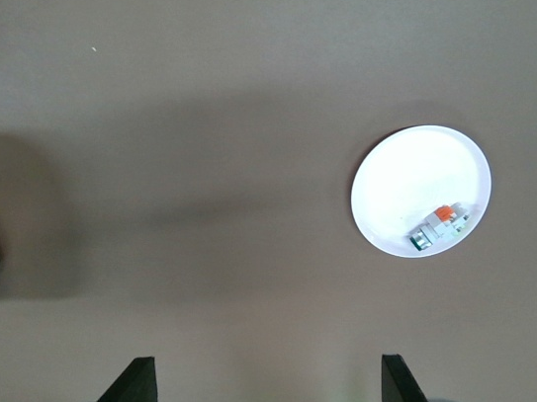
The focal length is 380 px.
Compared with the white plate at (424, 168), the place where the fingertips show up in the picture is lower.
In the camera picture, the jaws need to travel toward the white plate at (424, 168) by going up.
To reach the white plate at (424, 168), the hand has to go right.
